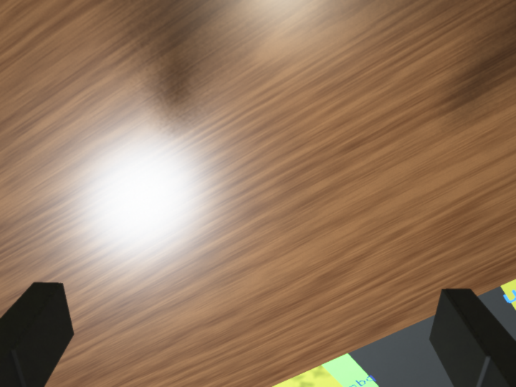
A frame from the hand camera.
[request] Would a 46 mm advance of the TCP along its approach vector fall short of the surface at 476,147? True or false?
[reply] true
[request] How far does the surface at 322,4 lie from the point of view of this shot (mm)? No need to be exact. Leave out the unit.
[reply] 162
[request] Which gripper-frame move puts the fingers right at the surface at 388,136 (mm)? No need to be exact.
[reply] 62 to the right, 27 up, 87 forward
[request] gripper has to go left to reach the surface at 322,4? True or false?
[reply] false
